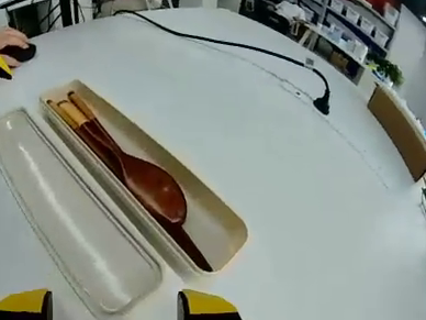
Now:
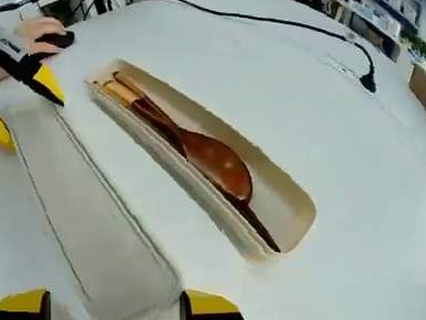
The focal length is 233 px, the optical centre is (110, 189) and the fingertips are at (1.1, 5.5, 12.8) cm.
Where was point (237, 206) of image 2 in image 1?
[169, 228]
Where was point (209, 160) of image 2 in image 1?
[147, 184]
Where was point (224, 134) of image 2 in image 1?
[164, 161]
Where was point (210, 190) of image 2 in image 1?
[143, 214]
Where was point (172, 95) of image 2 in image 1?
[121, 120]
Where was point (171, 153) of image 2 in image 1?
[110, 176]
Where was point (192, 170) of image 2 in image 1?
[130, 195]
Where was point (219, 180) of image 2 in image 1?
[153, 204]
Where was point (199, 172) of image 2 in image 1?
[133, 195]
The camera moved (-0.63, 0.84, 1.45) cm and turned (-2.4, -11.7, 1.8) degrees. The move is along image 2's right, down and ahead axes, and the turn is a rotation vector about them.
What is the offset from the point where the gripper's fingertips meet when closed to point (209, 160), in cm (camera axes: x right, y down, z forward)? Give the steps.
Match in image 1: (147, 184)
Lens distortion: too large to triangulate
Estimated depth ~ 14.9 cm
Right of the camera ~ 6.8 cm
Down from the camera ~ -2.1 cm
From the fingertips = (right, down, depth) - fingertips = (6.8, -2.1, 14.9) - (1.1, 5.5, 12.8) = (5.7, -7.6, 2.1) cm
Between the fingers? no
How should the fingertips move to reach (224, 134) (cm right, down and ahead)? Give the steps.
Match in image 1: (164, 161)
Lens distortion: too large to triangulate
Estimated depth ~ 15.6 cm
Right of the camera ~ 8.5 cm
Down from the camera ~ -4.1 cm
From the fingertips = (right, down, depth) - fingertips = (8.5, -4.1, 15.6) - (1.1, 5.5, 12.8) = (7.4, -9.6, 2.8) cm
Between the fingers? no
